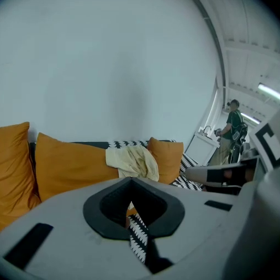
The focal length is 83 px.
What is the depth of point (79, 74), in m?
0.260
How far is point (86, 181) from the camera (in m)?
0.250
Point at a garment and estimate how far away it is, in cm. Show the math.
Location: (132, 161)
Edge pixels: (105, 158), (157, 163)
Apparent span = √((157 − 105)² + (163 − 158)²) = 52 px
Physical span ≈ 19.7 cm
Distance = focal length × physical span ÷ apparent span = 83 × 19.7 ÷ 52 = 31.4 cm
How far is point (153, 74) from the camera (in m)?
0.419
